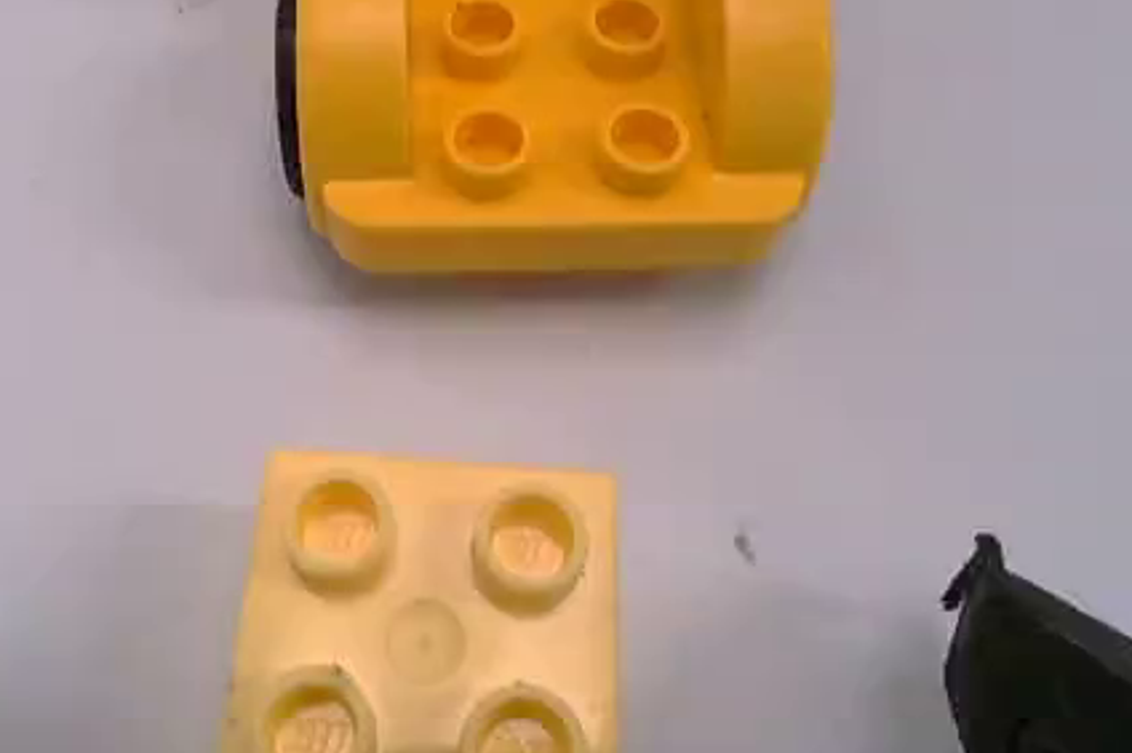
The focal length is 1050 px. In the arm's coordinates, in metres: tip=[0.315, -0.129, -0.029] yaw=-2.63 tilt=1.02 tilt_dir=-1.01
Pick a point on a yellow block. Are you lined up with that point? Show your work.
Yellow block: pixel (423, 730)
Spot straight below the gripper: (442, 636)
Offset right in the picture ~ -0.001 m
Offset up in the picture ~ -0.008 m
Picture right, in the arm's axes = (cos(yaw), sin(yaw)) = (cos(-2.63), sin(-2.63)) = (-0.872, -0.490)
Picture up, in the arm's axes = (-sin(yaw), cos(yaw)) = (0.490, -0.872)
Move = offset right * picture right + offset up * picture up = -0.001 * (-0.872, -0.490) + (-0.008) * (0.490, -0.872) = (-0.003, 0.007) m
New position = tip + move = (0.315, -0.129) + (-0.003, 0.007) = (0.312, -0.122) m
Distance to move = sqrt((-0.003)**2 + 0.007**2) = 0.008 m
Lined up (within 0.02 m)? 0.008 < 0.02, so yes
